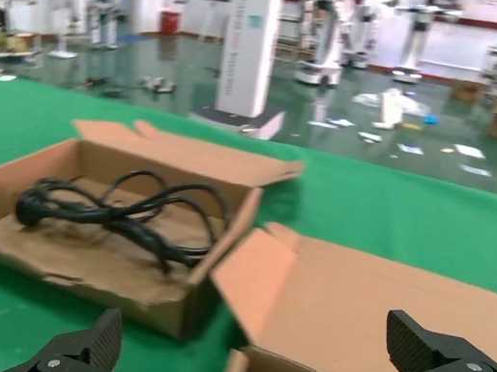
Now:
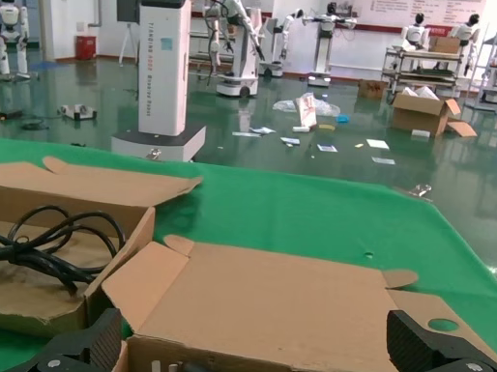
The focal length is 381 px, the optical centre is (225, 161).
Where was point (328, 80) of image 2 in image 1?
[417, 77]
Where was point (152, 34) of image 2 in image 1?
[242, 10]
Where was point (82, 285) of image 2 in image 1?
[179, 266]
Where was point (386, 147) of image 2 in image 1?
[480, 156]
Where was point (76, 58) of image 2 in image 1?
[160, 33]
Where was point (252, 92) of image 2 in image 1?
[334, 81]
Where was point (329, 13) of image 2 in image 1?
[428, 3]
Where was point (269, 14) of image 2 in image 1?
[360, 1]
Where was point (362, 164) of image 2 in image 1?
[451, 171]
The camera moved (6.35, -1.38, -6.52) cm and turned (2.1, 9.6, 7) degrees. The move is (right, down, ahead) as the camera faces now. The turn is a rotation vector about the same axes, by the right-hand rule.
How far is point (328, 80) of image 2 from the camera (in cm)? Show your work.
Match in image 1: (417, 77)
Lens distortion: small
Without the rotation = (417, 77) rotated by (-2.1, -9.6, -7) degrees = (332, 79)
Parallax in x = 332 - 328 = 4 px, too small to triangulate
Depth by eye ~ 648.0 cm
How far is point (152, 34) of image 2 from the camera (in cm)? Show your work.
Match in image 1: (242, 10)
Lens distortion: small
Without the rotation = (242, 10) rotated by (-2.1, -9.6, -7) degrees = (161, 27)
Parallax in x = 161 - 152 = 9 px, too small to triangulate
Depth by eye ~ 243.3 cm
